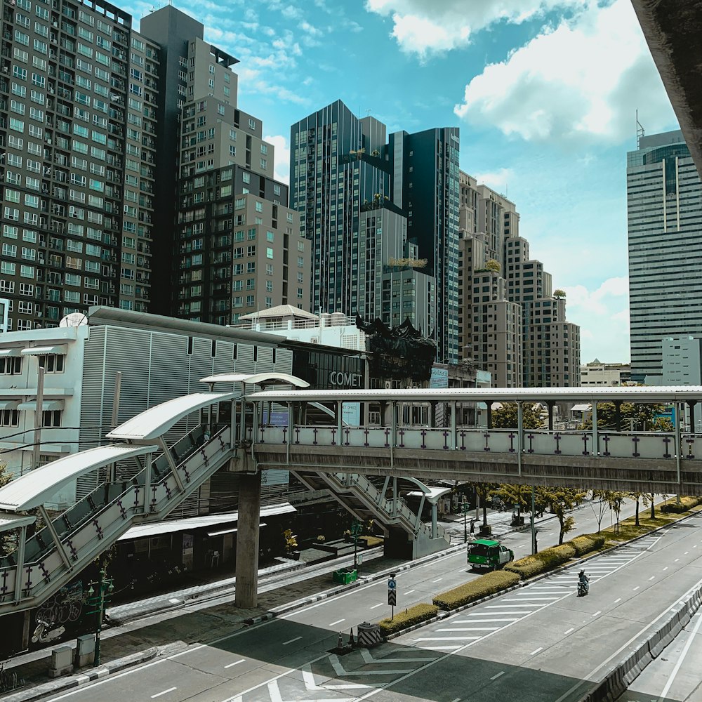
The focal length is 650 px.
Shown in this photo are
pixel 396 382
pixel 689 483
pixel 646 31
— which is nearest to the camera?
pixel 646 31

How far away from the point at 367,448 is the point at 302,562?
18.3m

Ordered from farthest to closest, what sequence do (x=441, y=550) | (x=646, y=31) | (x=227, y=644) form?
(x=441, y=550), (x=227, y=644), (x=646, y=31)

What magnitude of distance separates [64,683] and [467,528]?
143 feet

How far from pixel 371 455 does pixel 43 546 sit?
14850 millimetres

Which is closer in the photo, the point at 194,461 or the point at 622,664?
the point at 622,664

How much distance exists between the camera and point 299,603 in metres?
37.5

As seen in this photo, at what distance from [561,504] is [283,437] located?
3170 centimetres

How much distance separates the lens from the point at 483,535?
59.1 m

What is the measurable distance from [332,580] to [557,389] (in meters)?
22.2

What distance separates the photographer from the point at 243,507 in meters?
36.5

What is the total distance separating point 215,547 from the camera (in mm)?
44500

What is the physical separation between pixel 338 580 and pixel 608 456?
2180cm

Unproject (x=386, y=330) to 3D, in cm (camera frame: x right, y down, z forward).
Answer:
(346, -202, 6369)

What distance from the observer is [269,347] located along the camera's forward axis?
163 feet

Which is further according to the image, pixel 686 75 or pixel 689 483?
pixel 689 483

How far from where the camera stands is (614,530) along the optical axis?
65.2 metres

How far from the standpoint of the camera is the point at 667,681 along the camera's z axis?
2733 centimetres

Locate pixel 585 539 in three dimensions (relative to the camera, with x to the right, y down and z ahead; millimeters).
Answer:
(19870, 15950, 55156)

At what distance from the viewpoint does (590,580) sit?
148ft

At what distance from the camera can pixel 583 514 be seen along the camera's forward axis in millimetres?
78188

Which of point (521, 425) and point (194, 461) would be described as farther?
point (194, 461)

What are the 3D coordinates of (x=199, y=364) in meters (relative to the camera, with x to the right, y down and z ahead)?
(-10.09, 0.91, 43.47)
